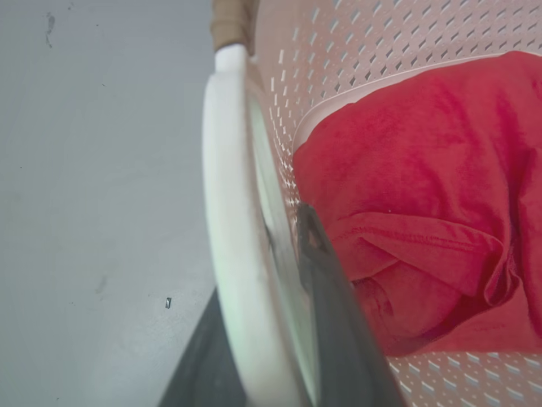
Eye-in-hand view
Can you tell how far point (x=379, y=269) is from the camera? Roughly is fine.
approximately 19 cm
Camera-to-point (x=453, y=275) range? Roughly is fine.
approximately 18 cm
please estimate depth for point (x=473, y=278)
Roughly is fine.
approximately 19 cm
